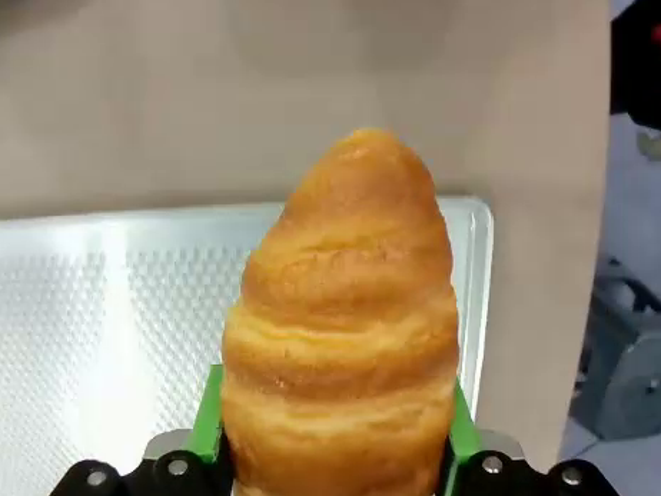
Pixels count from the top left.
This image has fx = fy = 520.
1. What's the additional depth of the spot at (580, 143) compared with the spot at (361, 246)? Use a full sentence.
The depth offset of the spot at (580, 143) relative to the spot at (361, 246) is 18.7 centimetres.
2. Distance, the bread @ (344, 340) to the spot at (301, 483)? Use a full sentence.
The estimated distance from the spot at (301, 483) to the bread @ (344, 340) is 3.3 centimetres.
3. The spot at (172, 36) and the bread @ (344, 340): which is further from the camera? Use a full sentence.
Seen from the camera, of the spot at (172, 36) and the bread @ (344, 340) the further one is the spot at (172, 36).
4. Which one is more distant from the lens: the spot at (301, 483) or the spot at (7, 123)? Use a full sentence.
Of the two, the spot at (301, 483) and the spot at (7, 123), the farther is the spot at (7, 123).
5. the spot at (444, 373) further from lens than the spot at (47, 490)
No.
